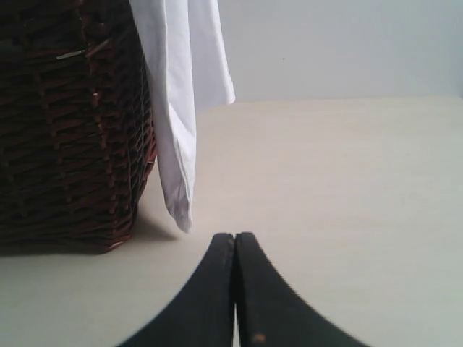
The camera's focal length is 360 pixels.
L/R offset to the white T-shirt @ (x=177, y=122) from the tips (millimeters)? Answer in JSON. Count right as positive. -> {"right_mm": -45}
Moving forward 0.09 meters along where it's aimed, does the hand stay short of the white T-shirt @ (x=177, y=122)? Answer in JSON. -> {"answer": true}
